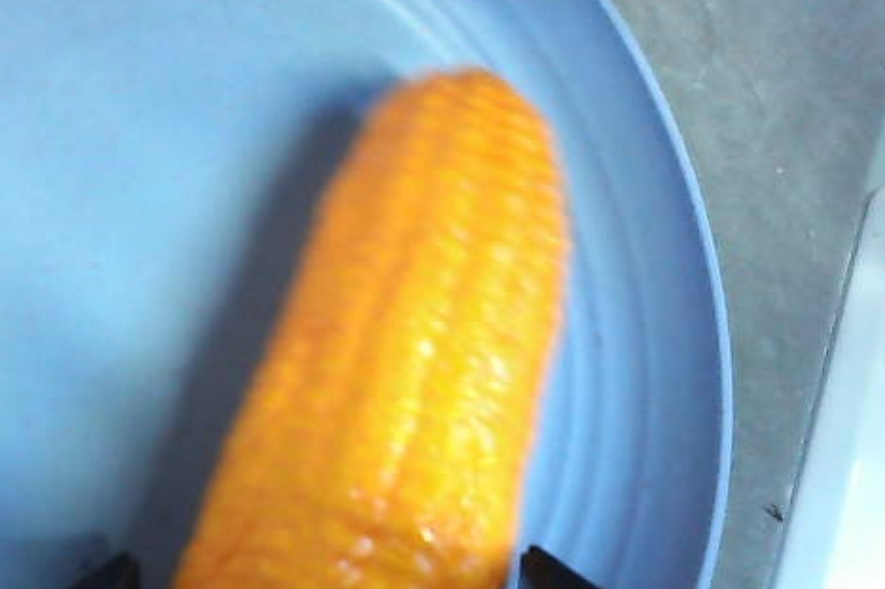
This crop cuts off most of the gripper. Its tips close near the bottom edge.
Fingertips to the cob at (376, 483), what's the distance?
Approx. 1.6cm.
